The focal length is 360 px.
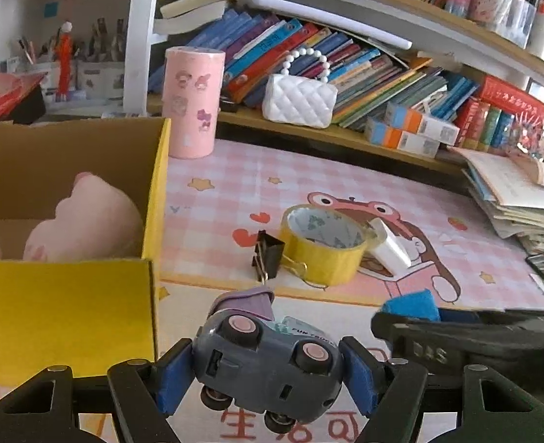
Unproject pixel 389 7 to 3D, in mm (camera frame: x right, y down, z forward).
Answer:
(231, -429, 609)

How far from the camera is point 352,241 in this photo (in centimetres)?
38.8

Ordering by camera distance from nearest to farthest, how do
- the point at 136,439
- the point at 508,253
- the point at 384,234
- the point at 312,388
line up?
the point at 136,439, the point at 312,388, the point at 384,234, the point at 508,253

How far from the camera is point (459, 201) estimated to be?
639mm

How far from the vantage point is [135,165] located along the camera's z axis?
13.28 inches

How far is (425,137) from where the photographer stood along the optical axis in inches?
26.06

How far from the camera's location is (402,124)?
0.651 meters

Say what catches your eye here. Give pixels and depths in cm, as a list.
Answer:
- yellow cardboard box (24, 306): 15.2 cm
- grey-blue toy car (258, 357): 12.3 cm
- blue packet (410, 303): 23.8 cm
- pink plush toy (87, 222): 26.4 cm

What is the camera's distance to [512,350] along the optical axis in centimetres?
12.0

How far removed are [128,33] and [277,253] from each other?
48.1 cm

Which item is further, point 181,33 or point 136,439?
point 181,33

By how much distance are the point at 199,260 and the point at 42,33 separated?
887mm

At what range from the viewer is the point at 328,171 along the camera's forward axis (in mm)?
607

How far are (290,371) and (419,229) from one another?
1.426 feet

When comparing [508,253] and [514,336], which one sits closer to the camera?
[514,336]

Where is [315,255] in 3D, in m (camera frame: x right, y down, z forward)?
(0.041, 0.032, 0.340)

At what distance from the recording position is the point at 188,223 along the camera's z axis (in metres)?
0.399

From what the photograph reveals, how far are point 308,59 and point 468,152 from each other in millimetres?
337
